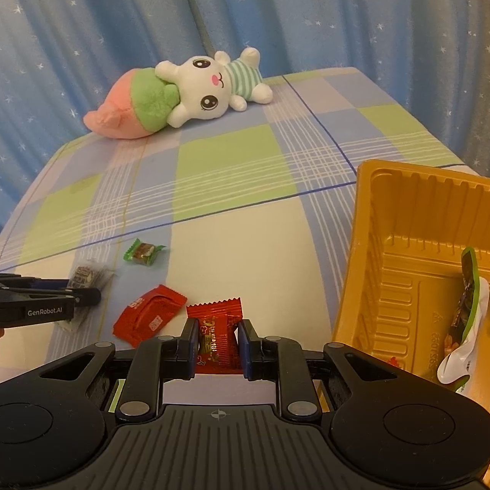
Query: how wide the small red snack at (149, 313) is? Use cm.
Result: Close to 3.4 cm.
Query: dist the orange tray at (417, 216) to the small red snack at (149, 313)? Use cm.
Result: About 25.1 cm apart.
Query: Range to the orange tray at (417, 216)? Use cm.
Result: Around 20.6 cm.
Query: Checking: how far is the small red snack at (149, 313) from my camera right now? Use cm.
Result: Maybe 24.1 cm.
